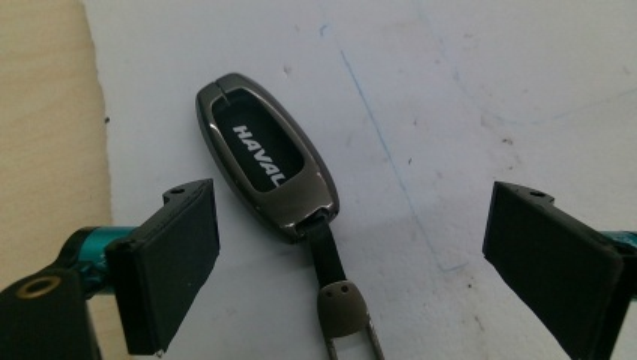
Estimate depth: the key fob seen at 266,155. Tell me briefly. 150 millimetres from the camera.
Give me the depth of the spot at 226,194. Tell me briefly. Roughly 158 millimetres.
I want to know how far the spot at 612,110 is from the camera. Tell me briefly. That's 172 millimetres.
